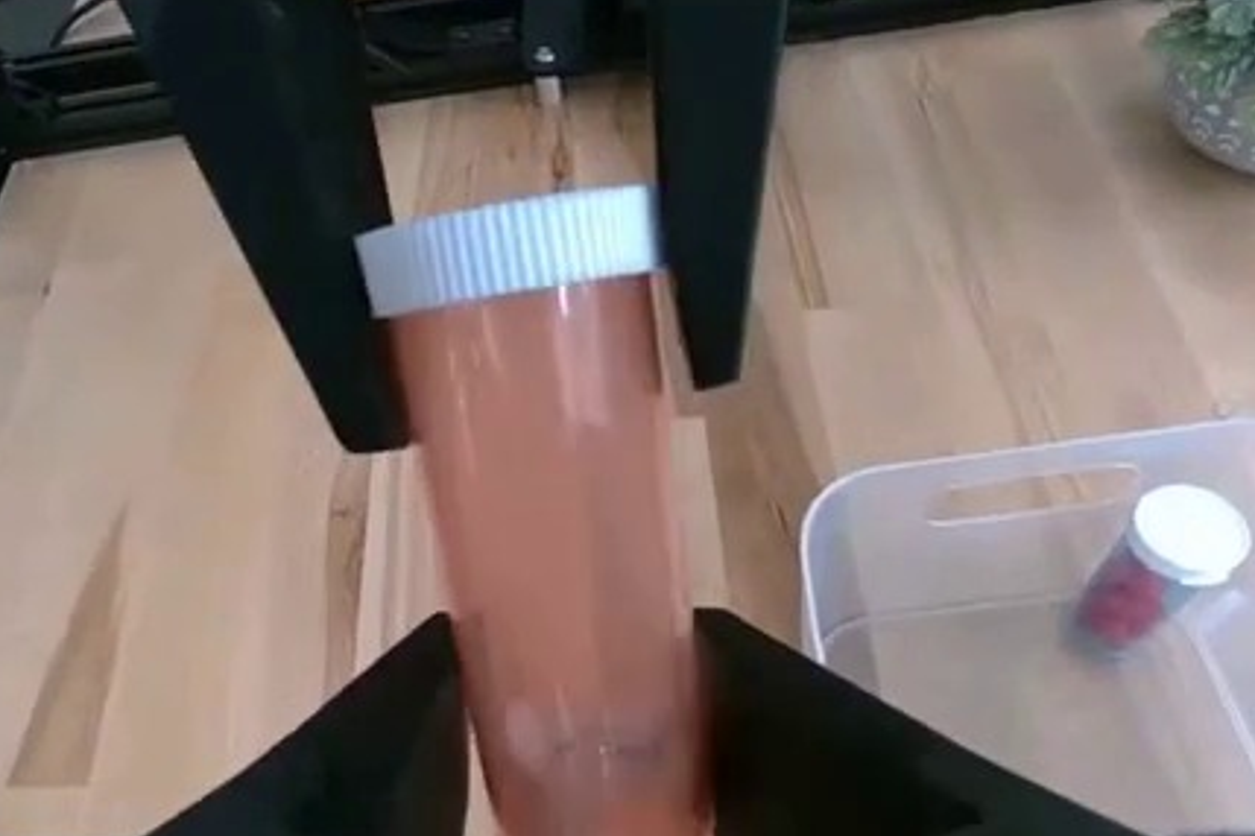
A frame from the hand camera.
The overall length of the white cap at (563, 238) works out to 2.5 centimetres.
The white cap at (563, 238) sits 7.5 centimetres from the camera.
